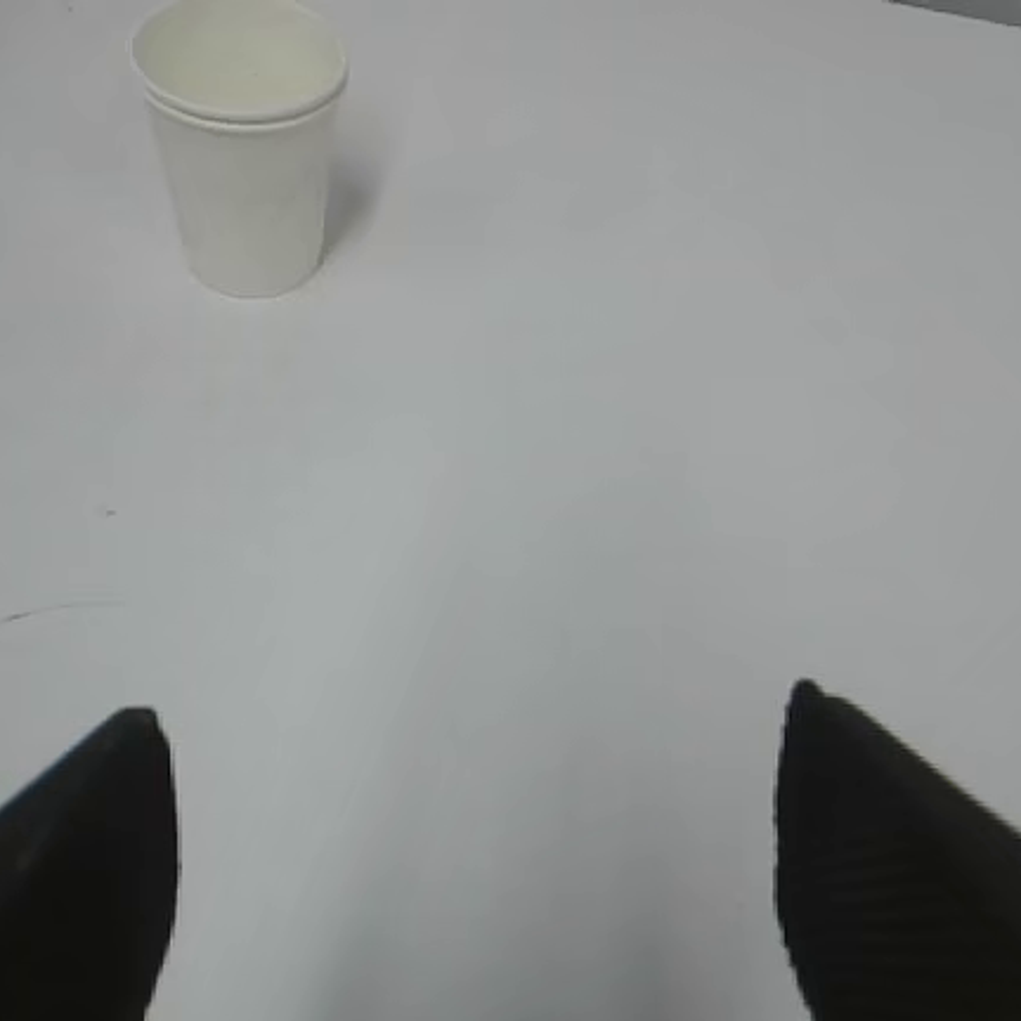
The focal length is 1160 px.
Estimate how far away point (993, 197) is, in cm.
56.4
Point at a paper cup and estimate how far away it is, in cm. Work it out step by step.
Position in the image: (244, 76)
Endpoints: (163, 165), (332, 119)
Apparent size = sqrt((332 - 163)**2 + (165 - 119)**2) = 175 px
True size ~ 6.1 cm
Depth = focal length * true size / apparent size = 1160 * 6.1 / 175 = 40.4 cm
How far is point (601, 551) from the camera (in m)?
0.41
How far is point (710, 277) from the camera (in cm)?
50.5
